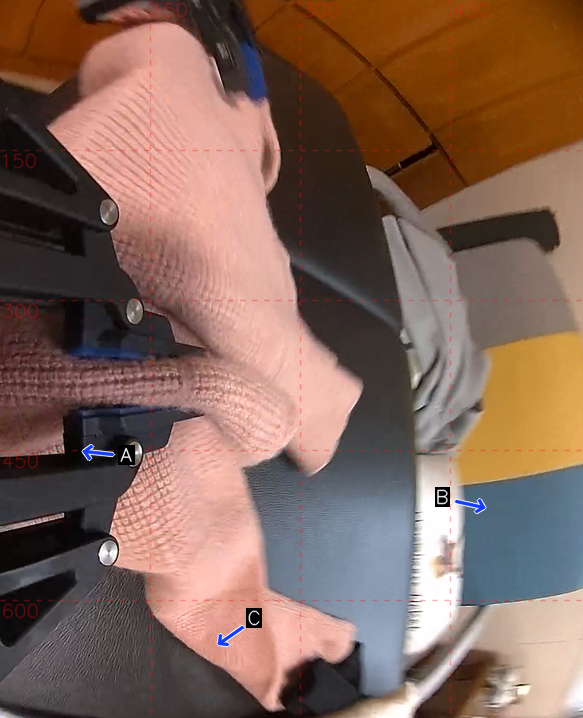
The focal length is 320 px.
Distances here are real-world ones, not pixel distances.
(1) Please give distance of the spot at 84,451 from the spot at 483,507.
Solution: 971 millimetres
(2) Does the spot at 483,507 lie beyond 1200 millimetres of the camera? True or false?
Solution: false
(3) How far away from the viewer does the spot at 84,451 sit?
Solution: 63 millimetres
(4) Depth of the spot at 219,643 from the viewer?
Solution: 140 millimetres
